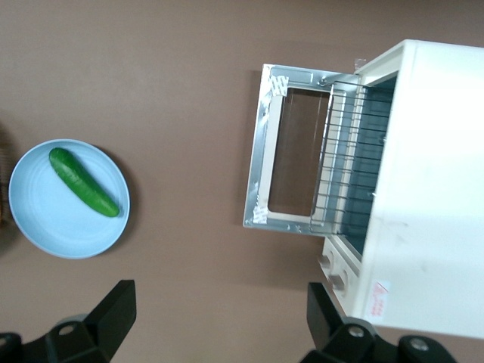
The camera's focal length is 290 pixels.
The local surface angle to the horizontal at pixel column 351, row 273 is 88°.
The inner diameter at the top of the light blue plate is 20.8 centimeters.
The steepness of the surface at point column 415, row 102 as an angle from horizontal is 1°.
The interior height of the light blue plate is 2.0 centimeters.
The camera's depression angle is 82°.
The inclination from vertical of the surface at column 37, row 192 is 74°.
